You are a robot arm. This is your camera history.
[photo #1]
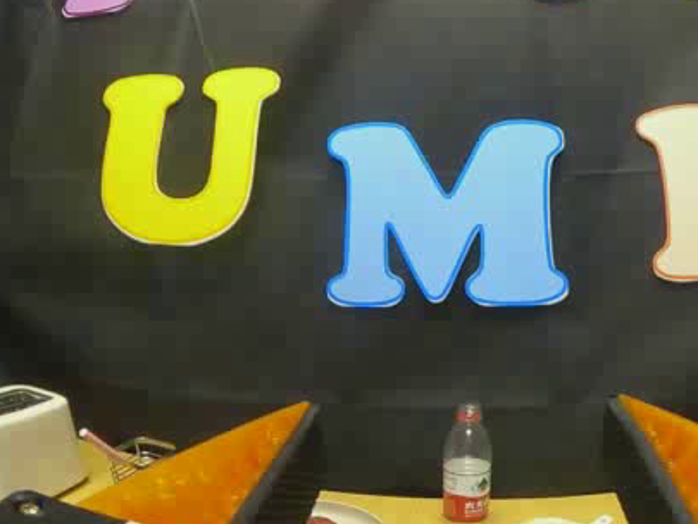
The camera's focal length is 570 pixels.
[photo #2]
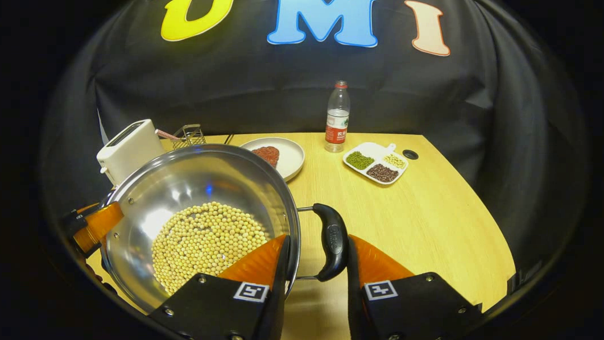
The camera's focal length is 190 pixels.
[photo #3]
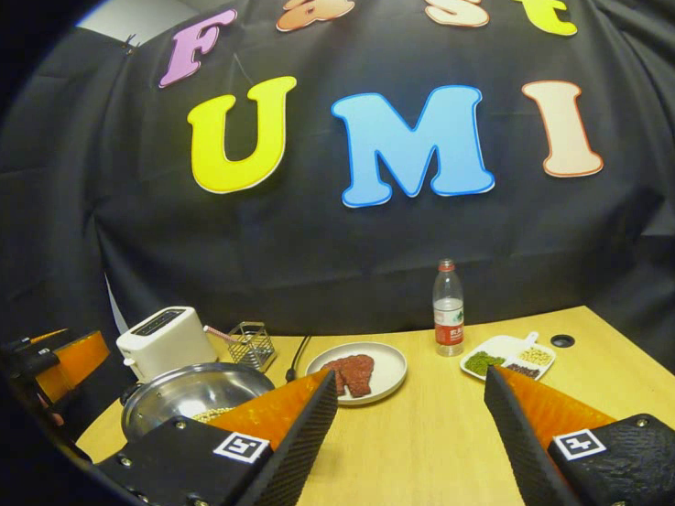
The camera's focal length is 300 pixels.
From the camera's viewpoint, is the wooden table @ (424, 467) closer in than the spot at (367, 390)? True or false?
true
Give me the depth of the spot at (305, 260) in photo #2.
Its depth is about 271 mm.
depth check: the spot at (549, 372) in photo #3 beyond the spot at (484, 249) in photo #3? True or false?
false
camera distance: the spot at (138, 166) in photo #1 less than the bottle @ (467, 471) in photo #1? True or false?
false
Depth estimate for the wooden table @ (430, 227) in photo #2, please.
About 299 mm from the camera.
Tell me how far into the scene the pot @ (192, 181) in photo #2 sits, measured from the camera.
I'd estimate 223 mm.
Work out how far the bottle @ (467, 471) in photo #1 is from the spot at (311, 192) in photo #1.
Roughly 493 mm.
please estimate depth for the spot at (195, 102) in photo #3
Close to 693 mm.
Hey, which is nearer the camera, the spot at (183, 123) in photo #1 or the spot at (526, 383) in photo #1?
Pretty sure it's the spot at (526, 383) in photo #1.
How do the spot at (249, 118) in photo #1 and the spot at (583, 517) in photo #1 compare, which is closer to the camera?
The spot at (583, 517) in photo #1 is nearer the lens.
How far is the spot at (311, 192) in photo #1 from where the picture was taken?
Its depth is about 818 mm.
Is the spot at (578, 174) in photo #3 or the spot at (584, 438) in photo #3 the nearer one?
Pretty sure it's the spot at (584, 438) in photo #3.
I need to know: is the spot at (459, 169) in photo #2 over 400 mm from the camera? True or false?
true
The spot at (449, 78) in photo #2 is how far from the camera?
It's 421 mm away.
